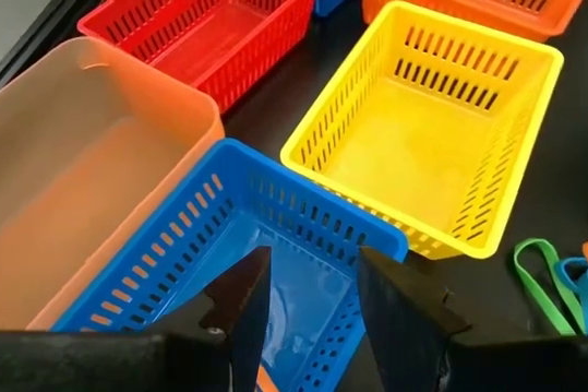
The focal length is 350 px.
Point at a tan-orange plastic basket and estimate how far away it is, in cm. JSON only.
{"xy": [59, 163], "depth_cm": 25.1}
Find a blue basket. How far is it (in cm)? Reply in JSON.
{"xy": [243, 205], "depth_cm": 22.9}
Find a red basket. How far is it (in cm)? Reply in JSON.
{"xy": [214, 43], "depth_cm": 30.7}
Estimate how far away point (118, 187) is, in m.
0.246
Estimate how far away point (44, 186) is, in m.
0.246
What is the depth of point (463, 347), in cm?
5.4
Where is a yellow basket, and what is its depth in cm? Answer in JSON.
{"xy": [414, 138], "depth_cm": 25.3}
